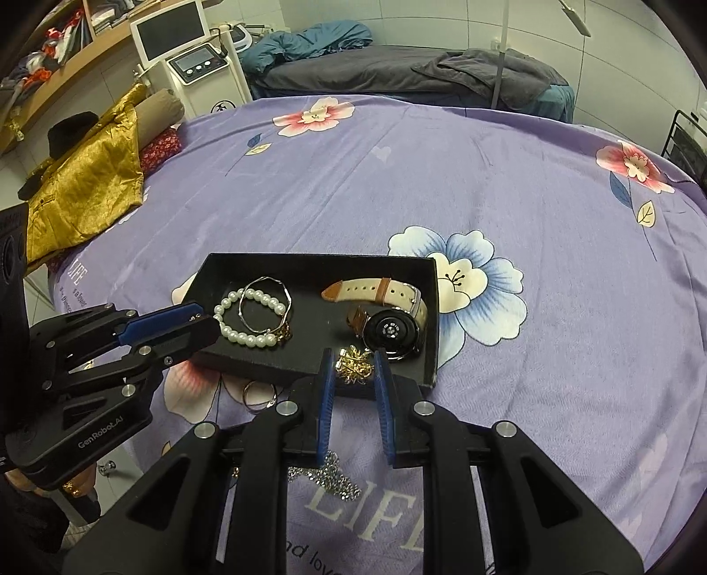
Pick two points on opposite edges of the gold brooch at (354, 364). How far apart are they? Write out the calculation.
True size ≈ 1.7 cm
Edge pixels: (348, 384), (359, 350)
Size in the image = sqrt((359 - 348)^2 + (384 - 350)^2) = 36 px
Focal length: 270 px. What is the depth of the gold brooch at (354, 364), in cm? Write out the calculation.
Distance = focal length * true size / size in the image = 270 * 1.7 / 36 = 12.8 cm
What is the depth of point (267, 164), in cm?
39.0
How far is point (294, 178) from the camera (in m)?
0.352
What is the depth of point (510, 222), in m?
0.243
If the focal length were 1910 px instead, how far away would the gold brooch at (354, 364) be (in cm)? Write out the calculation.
Distance = focal length * true size / size in the image = 1910 * 1.7 / 36 = 90.2 cm
